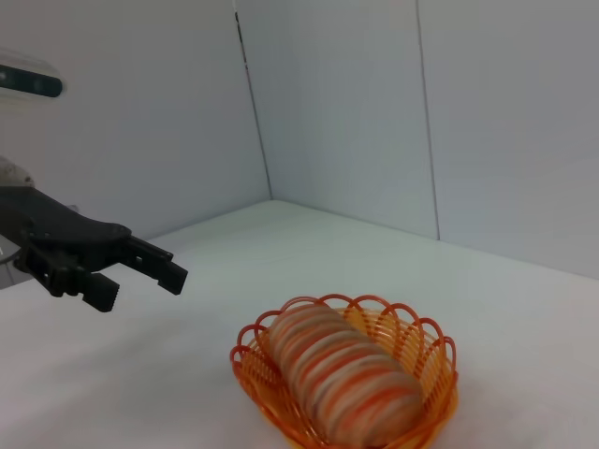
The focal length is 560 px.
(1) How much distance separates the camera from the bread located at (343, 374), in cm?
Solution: 31.7cm
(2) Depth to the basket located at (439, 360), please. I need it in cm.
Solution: 34.8cm
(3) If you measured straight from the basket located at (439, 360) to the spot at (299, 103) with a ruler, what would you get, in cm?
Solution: 51.7cm
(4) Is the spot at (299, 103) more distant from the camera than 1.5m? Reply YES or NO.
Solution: NO
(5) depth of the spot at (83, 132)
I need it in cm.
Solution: 78.0cm
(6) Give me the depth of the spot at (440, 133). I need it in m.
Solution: 0.589m
